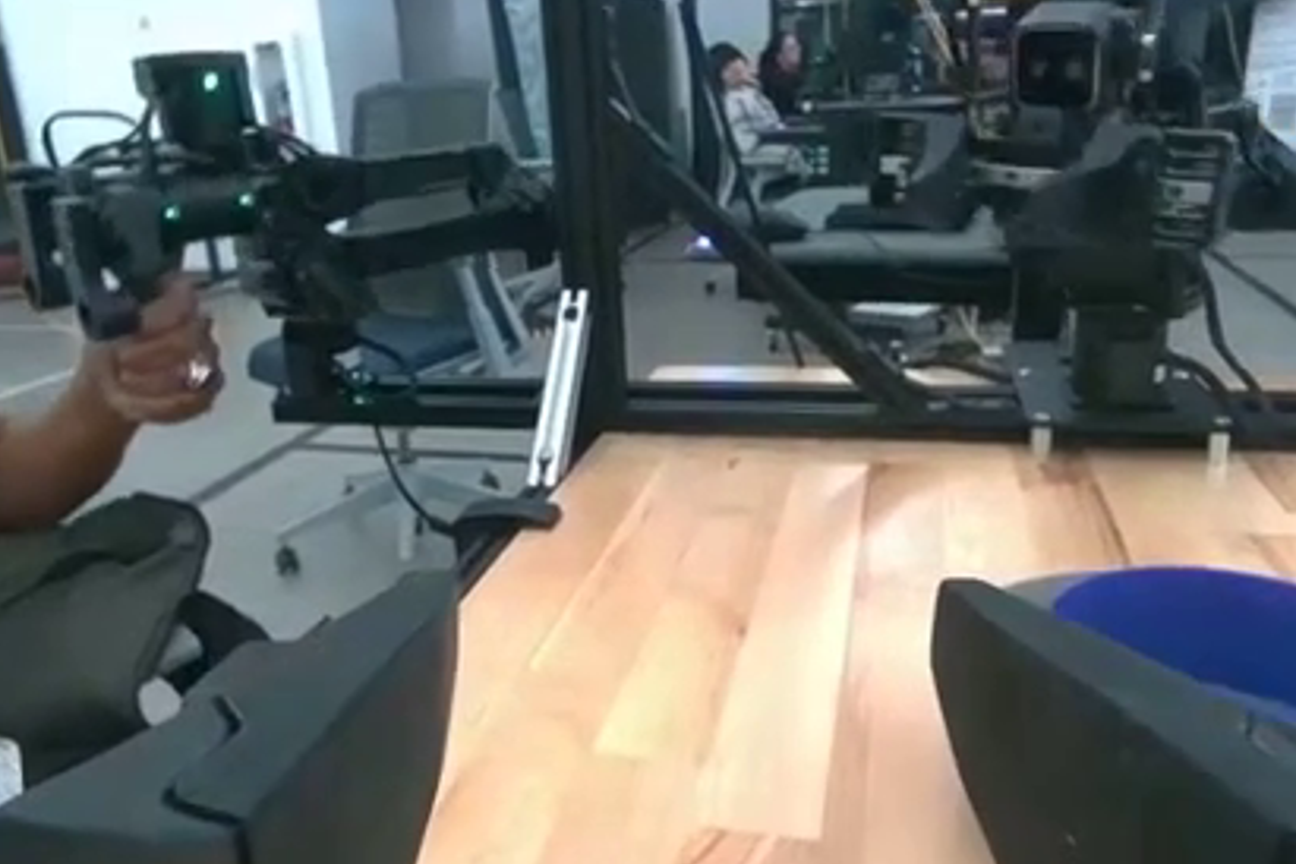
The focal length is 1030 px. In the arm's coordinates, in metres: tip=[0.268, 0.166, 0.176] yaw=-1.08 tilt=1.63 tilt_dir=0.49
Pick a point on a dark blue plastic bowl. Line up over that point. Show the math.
Dark blue plastic bowl: at (1269, 638)
Going straight down, the gripper lands: below the picture
Offset right in the picture ≈ 0.210 m
Offset up in the picture ≈ 0.227 m
Picture right, in the arm's axes = (cos(yaw), sin(yaw)) = (cos(-1.08), sin(-1.08)) = (0.471, -0.882)
Picture up, in the arm's axes = (-sin(yaw), cos(yaw)) = (0.882, 0.471)
Move = offset right × picture right + offset up × picture up = 0.210 × (0.471, -0.882) + 0.227 × (0.882, 0.471) = (0.299, -0.078) m
New position = tip + move = (0.268, 0.166) + (0.299, -0.078) = (0.567, 0.088) m
Distance to move = √(0.299² + (-0.078)²) = 0.309 m
Lined up to begin with (within 0.02 m)? 0.309 ≥ 0.02, so no
